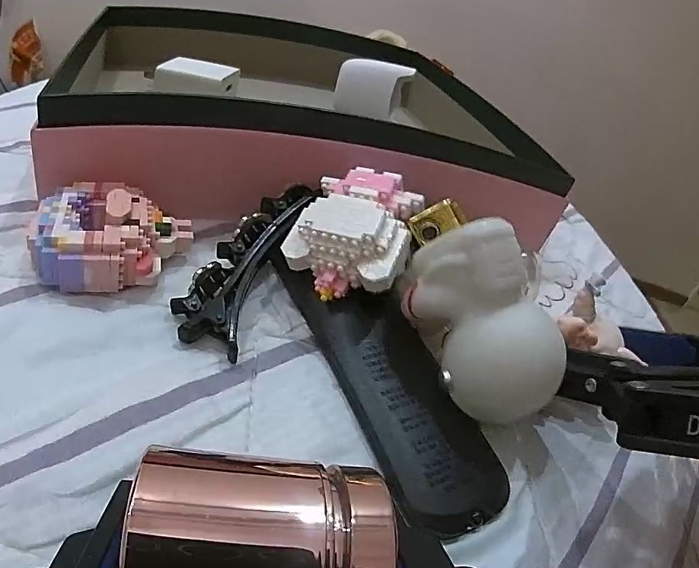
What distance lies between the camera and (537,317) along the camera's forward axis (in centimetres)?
15.4

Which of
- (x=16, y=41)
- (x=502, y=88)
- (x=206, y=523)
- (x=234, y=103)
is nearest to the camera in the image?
(x=206, y=523)

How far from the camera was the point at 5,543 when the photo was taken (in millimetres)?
80

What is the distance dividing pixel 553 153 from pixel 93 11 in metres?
1.493

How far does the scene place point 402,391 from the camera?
16.0 centimetres

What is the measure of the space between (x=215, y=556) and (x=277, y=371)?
88 mm

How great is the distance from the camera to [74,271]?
5.68 inches

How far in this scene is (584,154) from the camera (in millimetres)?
1598

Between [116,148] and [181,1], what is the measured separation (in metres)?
1.041

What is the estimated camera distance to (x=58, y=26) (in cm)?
85.9

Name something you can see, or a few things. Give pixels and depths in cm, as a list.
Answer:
- pink brick model (98, 243): 14.6 cm
- black flat case (403, 418): 15.2 cm
- rose-gold metal canister (254, 559): 7.3 cm
- white brick model (349, 243): 16.6 cm

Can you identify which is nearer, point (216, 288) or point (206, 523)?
point (206, 523)

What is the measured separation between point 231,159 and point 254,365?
9.0 centimetres

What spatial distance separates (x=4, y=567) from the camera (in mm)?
76

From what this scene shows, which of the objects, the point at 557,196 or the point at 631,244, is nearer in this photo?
the point at 557,196

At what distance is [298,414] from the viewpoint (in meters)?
0.147

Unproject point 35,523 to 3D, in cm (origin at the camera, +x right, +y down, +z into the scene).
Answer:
(-7.9, 6.0, 8.8)

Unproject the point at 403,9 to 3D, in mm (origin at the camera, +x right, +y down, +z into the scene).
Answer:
(184, -743, 1112)
